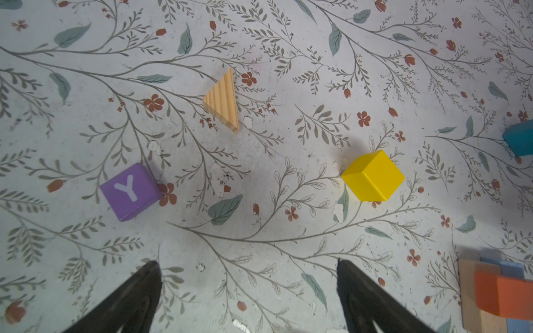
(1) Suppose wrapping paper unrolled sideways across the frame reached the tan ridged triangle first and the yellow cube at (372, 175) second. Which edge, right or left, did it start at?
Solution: left
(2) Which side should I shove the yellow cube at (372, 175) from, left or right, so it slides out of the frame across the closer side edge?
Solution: left
